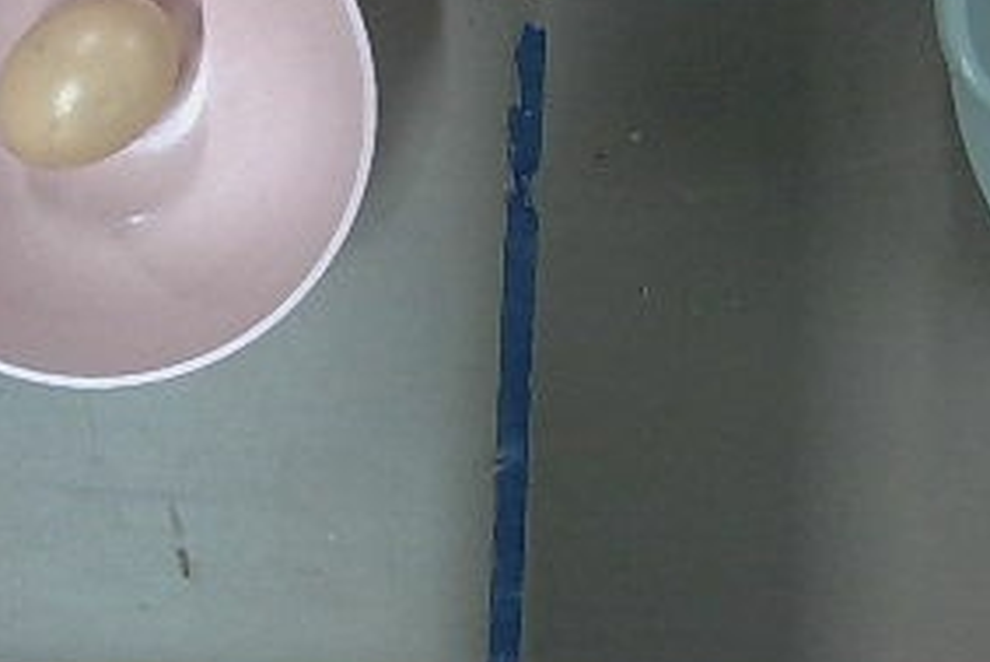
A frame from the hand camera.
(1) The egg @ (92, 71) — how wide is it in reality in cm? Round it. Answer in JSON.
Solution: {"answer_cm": 6}
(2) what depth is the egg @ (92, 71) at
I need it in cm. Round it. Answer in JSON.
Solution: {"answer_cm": 44}
